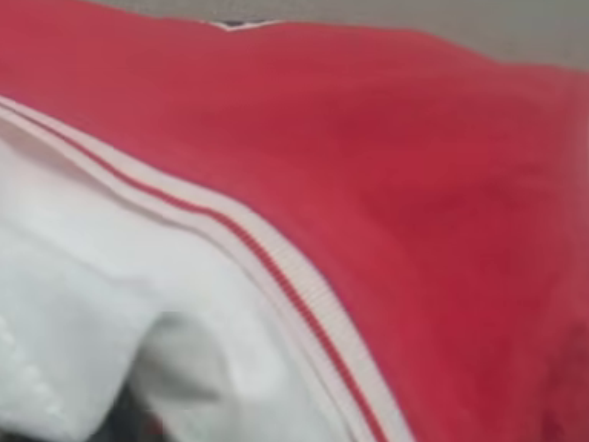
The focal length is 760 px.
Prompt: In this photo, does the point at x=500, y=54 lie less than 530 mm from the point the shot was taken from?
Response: yes

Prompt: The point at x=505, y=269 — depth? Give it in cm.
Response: 16

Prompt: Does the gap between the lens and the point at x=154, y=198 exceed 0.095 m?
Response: yes

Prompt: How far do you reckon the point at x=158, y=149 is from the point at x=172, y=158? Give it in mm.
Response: 5

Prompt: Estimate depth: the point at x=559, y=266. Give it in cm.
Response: 16

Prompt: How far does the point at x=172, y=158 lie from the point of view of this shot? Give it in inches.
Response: 6

